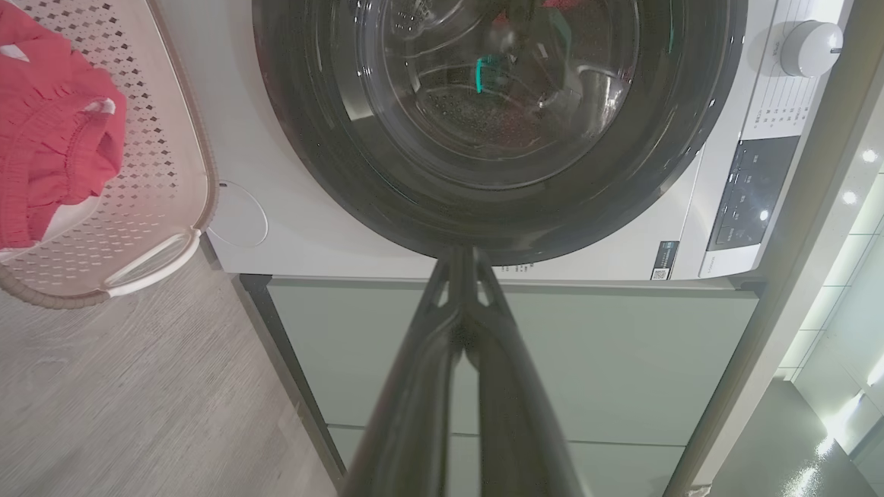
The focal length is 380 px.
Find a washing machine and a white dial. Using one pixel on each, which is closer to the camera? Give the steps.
Washing machine: pixel (543, 103), depth ≈ 46.2 cm
White dial: pixel (813, 43), depth ≈ 37.2 cm
Compare the depths: 37.2 < 46.2
Answer: white dial
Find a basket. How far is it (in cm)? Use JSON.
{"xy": [124, 237], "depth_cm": 39.7}
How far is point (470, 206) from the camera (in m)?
0.486
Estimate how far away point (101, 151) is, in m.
0.403
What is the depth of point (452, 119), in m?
0.495
